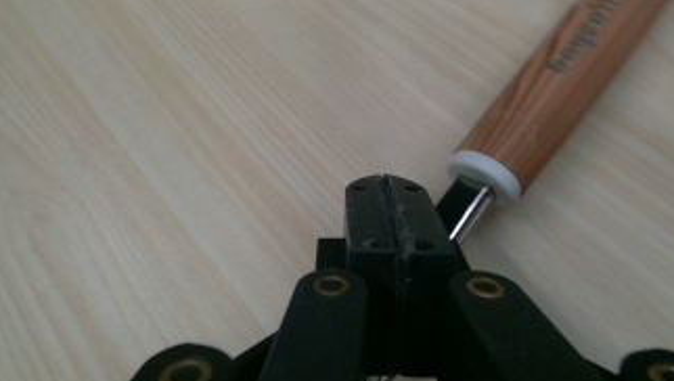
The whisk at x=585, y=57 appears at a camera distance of 12 cm.
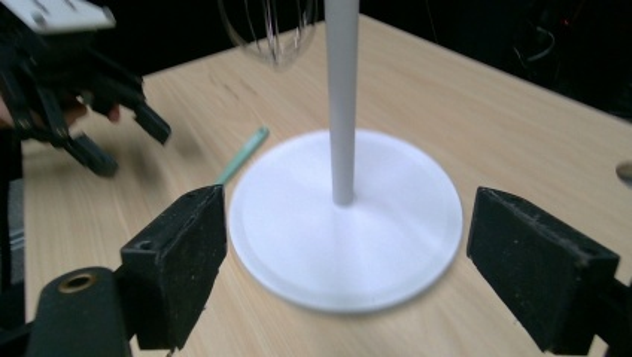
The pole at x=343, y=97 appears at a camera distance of 21 cm.
